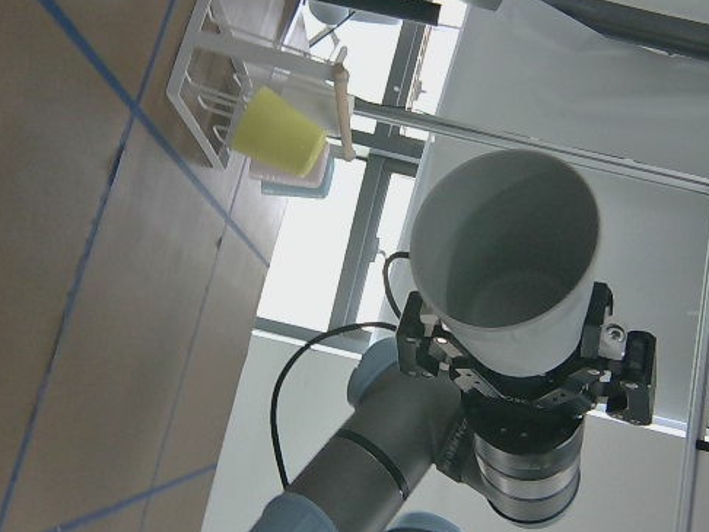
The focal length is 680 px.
closest to cam between the spot at (248, 239) and the spot at (237, 161)? Tell me briefly.
The spot at (237, 161), I think.
closest to cam between the spot at (623, 76) and the spot at (257, 182)? Tell me briefly.
The spot at (257, 182), I think.
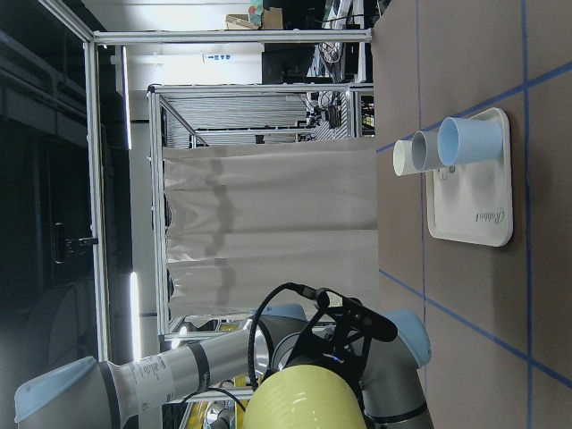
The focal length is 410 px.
closest to cam between the spot at (443, 105) and the spot at (420, 177)? Tell me briefly.
The spot at (443, 105), I think.
closest to cam between the spot at (163, 102) and the spot at (98, 328)? Tell me briefly.
The spot at (98, 328), I think.
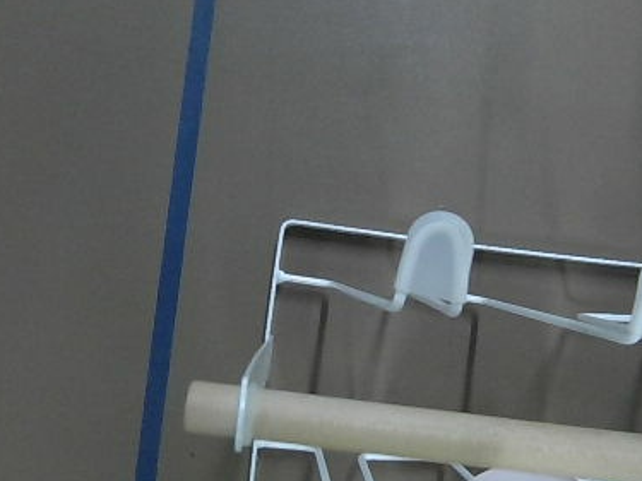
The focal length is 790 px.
closest to cam between the spot at (548, 24) and the spot at (192, 409)? Tell me briefly.
The spot at (192, 409), I think.
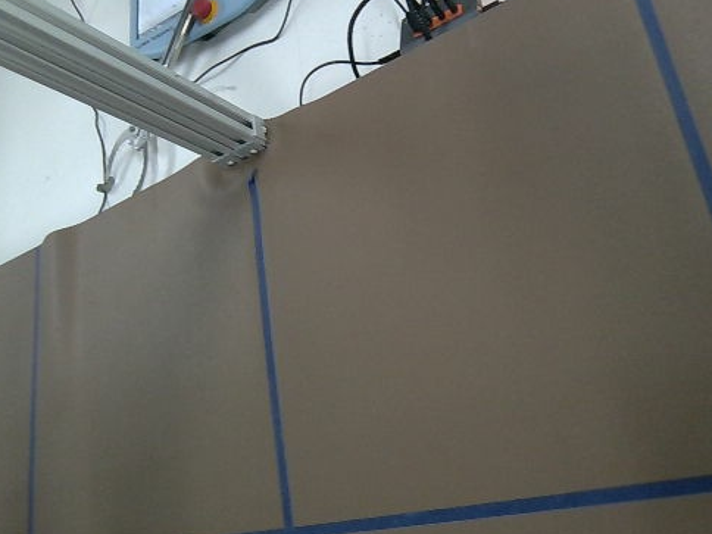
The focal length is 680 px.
closest to cam between the spot at (652, 66) and the spot at (169, 155)? Tell me briefly.
The spot at (652, 66), I think.
